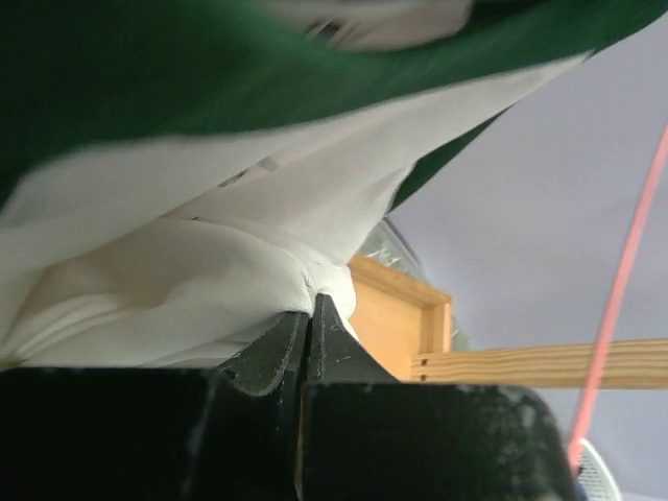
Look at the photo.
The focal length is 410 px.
In this image, the depth of point 415,464 is roughly 3 cm.
Point 504,269 lies at roughly 64 cm from the camera.
In camera coordinates, point 494,343 has a depth of 75 cm.
The estimated depth of point 625,95 from the camera is 42 cm.
The distance separating point 652,175 and point 415,464 is roughly 56 cm.
When point 558,402 and point 264,193 are compared by distance to the camera, the closer is point 264,193.
In camera coordinates, point 652,175 has a depth of 45 cm.
